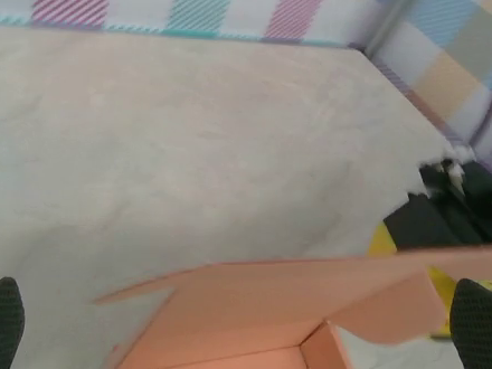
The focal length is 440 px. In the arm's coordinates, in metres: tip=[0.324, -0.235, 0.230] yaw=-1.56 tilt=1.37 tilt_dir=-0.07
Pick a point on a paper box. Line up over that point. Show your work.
Paper box: at (243, 332)
Where the gripper would land: below the picture
Offset right in the picture: about 0.068 m
Offset up in the picture: about 0.081 m
Picture right, in the arm's axes = (cos(yaw), sin(yaw)) = (cos(-1.56), sin(-1.56)) = (0.011, -1.000)
Picture up, in the arm's axes = (-sin(yaw), cos(yaw)) = (1.000, 0.011)
Move = offset right * picture right + offset up * picture up = 0.068 * (0.011, -1.000) + 0.081 * (1.000, 0.011) = (0.082, -0.067) m
New position = tip + move = (0.324, -0.235) + (0.082, -0.067) = (0.406, -0.302) m
Distance to move = sqrt(0.082^2 + (-0.067)^2) = 0.106 m
Already lined up (within 0.02 m)? 0.106 >= 0.02, so no
